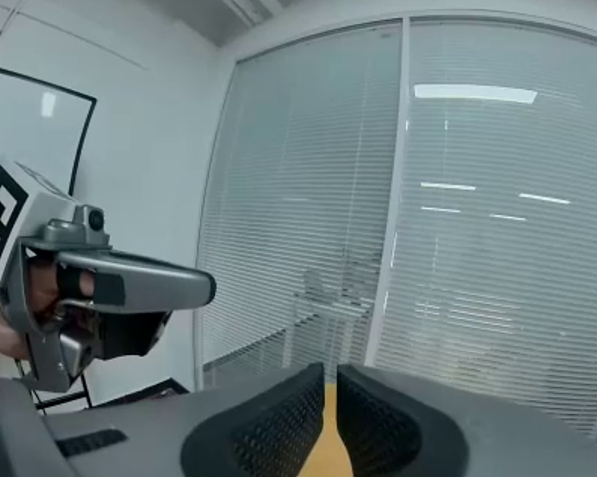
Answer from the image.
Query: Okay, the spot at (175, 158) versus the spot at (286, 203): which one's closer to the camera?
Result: the spot at (286, 203)
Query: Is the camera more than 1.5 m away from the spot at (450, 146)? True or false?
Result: false
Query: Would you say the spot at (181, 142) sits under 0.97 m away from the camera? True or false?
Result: false
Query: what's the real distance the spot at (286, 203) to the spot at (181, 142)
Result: approximately 1.02 m
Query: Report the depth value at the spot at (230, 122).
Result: approximately 1.34 m
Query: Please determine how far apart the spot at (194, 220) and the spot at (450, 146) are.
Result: approximately 1.46 m
